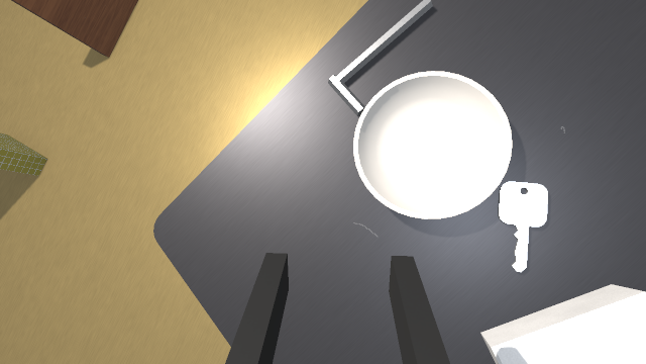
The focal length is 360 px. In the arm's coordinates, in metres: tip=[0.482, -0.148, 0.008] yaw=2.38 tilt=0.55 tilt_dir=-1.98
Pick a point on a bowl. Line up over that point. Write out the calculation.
Bowl: pixel (432, 145)
Spot straight below the gripper: (373, 258)
Error right in the image ≈ 0.037 m
Error up in the image ≈ 0.070 m
Image right, in the arm's axes = (cos(yaw), sin(yaw)) = (cos(2.38), sin(2.38)) = (-0.724, 0.690)
Image up, in the arm's axes = (-sin(yaw), cos(yaw)) = (-0.690, -0.724)
Move = error right × image right + error up × image up = 0.037 × (-0.724, 0.690) + 0.070 × (-0.690, -0.724) = (-0.075, -0.025) m
Target = tip + move = (0.482, -0.148) + (-0.075, -0.025) = (0.407, -0.173) m
Distance to move = √((-0.075)² + (-0.025)²) = 0.079 m
Lined up to begin with (within 0.02 m)? 0.079 ≥ 0.02, so no
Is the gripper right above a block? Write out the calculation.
Block: pixel (576, 332)
Spot straight below the gripper: (373, 258)
Error right in the image ≈ 0.096 m
Error up in the image ≈ -0.028 m
Image right, in the arm's axes = (cos(yaw), sin(yaw)) = (cos(2.38), sin(2.38)) = (-0.724, 0.690)
Image up, in the arm's axes = (-sin(yaw), cos(yaw)) = (-0.690, -0.724)
Move = error right × image right + error up × image up = 0.096 × (-0.724, 0.690) + (-0.028) × (-0.690, -0.724) = (-0.050, 0.087) m
Target = tip + move = (0.482, -0.148) + (-0.050, 0.087) = (0.432, -0.061) m
Distance to move = √((-0.050)² + 0.087²) = 0.100 m
Lined up (within 0.02 m)? 0.100 ≥ 0.02, so no
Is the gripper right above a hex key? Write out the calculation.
Hex key: pixel (370, 54)
Spot straight below the gripper: (373, 258)
Error right in the image ≈ 0.000 m
Error up in the image ≈ 0.134 m
Image right, in the arm's axes = (cos(yaw), sin(yaw)) = (cos(2.38), sin(2.38)) = (-0.724, 0.690)
Image up, in the arm's axes = (-sin(yaw), cos(yaw)) = (-0.690, -0.724)
Move = error right × image right + error up × image up = 0.000 × (-0.724, 0.690) + 0.134 × (-0.690, -0.724) = (-0.092, -0.097) m
Target = tip + move = (0.482, -0.148) + (-0.092, -0.097) = (0.390, -0.245) m
Distance to move = √((-0.092)² + (-0.097)²) = 0.134 m
Lined up (within 0.02 m)? 0.134 ≥ 0.02, so no
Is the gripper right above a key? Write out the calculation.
Key: pixel (522, 214)
Spot straight below the gripper: (373, 258)
Error right in the image ≈ 0.085 m
Error up in the image ≈ 0.027 m
Image right, in the arm's axes = (cos(yaw), sin(yaw)) = (cos(2.38), sin(2.38)) = (-0.724, 0.690)
Image up, in the arm's axes = (-sin(yaw), cos(yaw)) = (-0.690, -0.724)
Move = error right × image right + error up × image up = 0.085 × (-0.724, 0.690) + 0.027 × (-0.690, -0.724) = (-0.080, 0.039) m
Target = tip + move = (0.482, -0.148) + (-0.080, 0.039) = (0.402, -0.109) m
Distance to move = √((-0.080)² + 0.039²) = 0.089 m
Lined up (within 0.02 m)? 0.089 ≥ 0.02, so no
